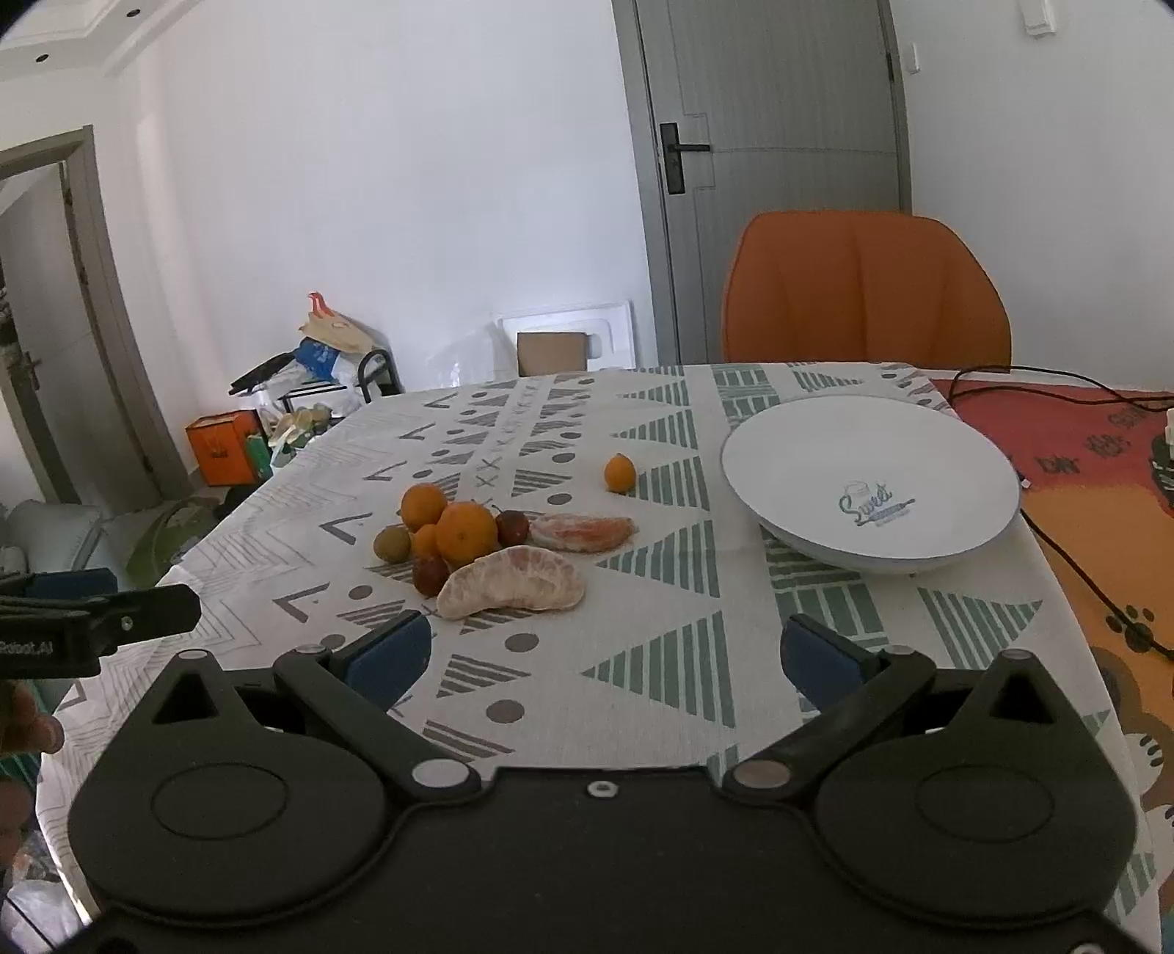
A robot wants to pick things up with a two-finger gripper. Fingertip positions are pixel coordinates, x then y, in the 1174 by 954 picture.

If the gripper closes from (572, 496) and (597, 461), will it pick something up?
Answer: No

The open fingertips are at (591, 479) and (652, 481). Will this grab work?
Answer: Yes

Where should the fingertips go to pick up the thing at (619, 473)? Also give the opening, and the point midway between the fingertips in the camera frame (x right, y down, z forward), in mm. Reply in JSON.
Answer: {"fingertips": [[592, 485], [649, 477]], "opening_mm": 43, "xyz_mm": [12, -3, 409]}

